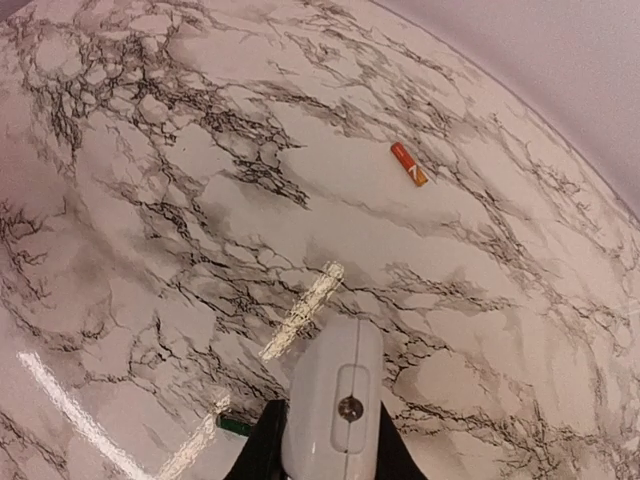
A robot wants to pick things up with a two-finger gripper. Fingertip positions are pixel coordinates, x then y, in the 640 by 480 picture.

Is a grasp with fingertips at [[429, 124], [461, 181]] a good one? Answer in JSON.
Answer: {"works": false, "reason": "misses"}

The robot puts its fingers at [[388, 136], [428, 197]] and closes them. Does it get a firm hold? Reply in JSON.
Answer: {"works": true}

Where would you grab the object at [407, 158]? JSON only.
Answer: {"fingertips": [[394, 171], [419, 160]]}

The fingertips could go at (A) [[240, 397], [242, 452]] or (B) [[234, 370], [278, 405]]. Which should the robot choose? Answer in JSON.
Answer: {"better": "A", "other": "misses"}

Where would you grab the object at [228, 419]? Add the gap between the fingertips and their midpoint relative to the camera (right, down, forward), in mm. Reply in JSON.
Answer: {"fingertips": [[206, 405], [251, 439]], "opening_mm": 36, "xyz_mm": [-52, 115, 190]}

